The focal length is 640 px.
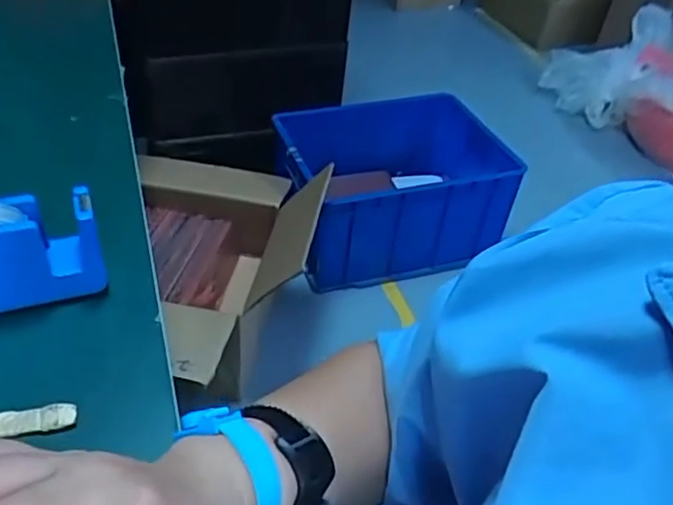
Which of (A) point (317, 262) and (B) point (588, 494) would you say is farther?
(A) point (317, 262)

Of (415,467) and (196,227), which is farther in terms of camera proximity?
(196,227)

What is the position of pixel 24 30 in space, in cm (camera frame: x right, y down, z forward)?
(-55.7, -39.8, 111.2)

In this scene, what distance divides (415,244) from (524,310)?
1.37m

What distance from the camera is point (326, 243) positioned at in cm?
148.9

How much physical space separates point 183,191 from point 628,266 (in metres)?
1.30

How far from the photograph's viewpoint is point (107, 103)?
0.76 metres

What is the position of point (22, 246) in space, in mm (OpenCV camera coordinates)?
(-239, -5, 472)

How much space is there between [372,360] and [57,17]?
3.235 feet

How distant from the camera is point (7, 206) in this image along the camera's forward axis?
1.549 feet

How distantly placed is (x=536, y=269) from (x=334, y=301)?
4.427 feet

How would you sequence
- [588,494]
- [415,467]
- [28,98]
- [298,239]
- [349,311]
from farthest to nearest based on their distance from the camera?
[349,311] > [298,239] > [28,98] > [415,467] > [588,494]

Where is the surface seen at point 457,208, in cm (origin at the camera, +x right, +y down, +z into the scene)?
(29.6, -10.8, 161.1)

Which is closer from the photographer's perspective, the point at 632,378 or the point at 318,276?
the point at 632,378

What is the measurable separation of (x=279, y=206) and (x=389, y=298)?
1.392 ft

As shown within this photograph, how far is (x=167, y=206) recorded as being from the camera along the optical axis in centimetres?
146.8

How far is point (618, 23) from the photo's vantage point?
99.31 inches

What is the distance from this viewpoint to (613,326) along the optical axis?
248 mm

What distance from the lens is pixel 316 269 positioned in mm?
1554

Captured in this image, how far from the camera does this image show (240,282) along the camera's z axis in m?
1.55

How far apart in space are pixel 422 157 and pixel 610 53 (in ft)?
3.61

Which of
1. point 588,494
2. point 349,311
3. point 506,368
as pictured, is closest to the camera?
point 588,494

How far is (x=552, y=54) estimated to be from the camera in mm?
2627
